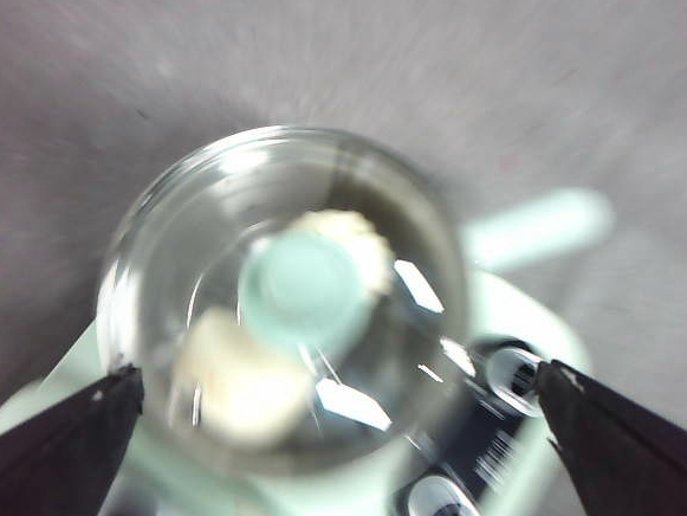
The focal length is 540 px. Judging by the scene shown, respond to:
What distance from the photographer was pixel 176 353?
0.232 m

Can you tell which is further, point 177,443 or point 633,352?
point 633,352

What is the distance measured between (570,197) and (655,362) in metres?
0.132

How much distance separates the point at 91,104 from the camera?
38.0cm

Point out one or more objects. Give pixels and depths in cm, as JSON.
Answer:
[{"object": "knob", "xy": [304, 286], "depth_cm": 18.4}]

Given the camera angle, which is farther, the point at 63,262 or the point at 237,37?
the point at 237,37

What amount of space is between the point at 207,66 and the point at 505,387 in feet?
0.988

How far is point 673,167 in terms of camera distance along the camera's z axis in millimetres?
421

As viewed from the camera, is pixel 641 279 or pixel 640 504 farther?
pixel 641 279

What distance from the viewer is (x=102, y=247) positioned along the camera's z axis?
36.1cm

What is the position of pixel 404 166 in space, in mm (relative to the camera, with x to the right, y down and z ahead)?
(28, -41, 240)

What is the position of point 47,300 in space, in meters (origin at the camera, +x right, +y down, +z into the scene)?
(-0.192, 0.027, 0.351)

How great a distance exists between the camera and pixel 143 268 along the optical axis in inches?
9.06

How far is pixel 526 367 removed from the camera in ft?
0.985

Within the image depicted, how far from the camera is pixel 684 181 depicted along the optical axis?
0.419m

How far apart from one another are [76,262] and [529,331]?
11.48 inches

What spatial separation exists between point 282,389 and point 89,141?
24.6cm

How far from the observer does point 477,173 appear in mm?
403
